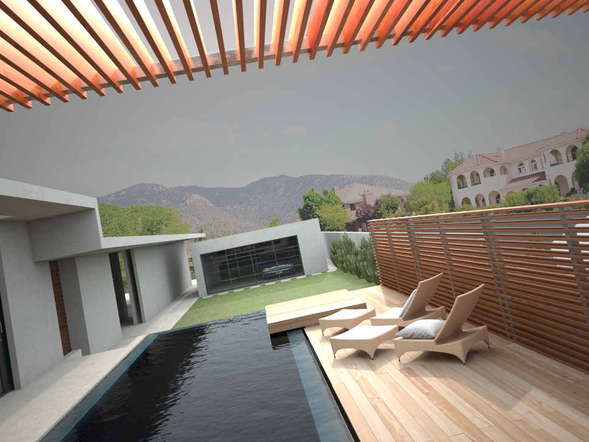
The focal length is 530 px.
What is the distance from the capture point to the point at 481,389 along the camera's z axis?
5738mm

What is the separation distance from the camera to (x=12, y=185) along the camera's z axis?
7.96m

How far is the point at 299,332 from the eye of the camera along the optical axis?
10.5 metres

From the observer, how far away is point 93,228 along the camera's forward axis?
472 inches

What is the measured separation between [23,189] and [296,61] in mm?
6574

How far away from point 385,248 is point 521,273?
21.6 ft

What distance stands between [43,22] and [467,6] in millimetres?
2259

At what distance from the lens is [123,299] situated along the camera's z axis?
80.3 feet

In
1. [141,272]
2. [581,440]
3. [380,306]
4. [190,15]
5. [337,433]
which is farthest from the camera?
[141,272]

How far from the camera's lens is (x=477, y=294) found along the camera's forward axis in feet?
22.7

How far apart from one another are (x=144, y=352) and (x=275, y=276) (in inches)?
653

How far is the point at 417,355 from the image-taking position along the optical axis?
741 cm

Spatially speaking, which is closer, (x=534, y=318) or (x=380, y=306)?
(x=534, y=318)

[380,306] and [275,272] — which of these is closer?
[380,306]

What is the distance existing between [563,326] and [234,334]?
7284mm

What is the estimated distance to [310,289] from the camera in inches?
854

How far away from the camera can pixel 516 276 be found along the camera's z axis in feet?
22.2

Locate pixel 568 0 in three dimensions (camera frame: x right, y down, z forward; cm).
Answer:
(174, -140, 329)

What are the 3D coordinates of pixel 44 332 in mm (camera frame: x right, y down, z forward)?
(-5467, 2416, 11887)

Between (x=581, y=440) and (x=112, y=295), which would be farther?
(x=112, y=295)

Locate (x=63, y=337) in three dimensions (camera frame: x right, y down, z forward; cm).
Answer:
(-629, 314, 1481)

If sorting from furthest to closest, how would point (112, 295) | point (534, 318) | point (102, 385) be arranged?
point (112, 295), point (102, 385), point (534, 318)

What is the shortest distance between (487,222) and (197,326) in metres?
8.79
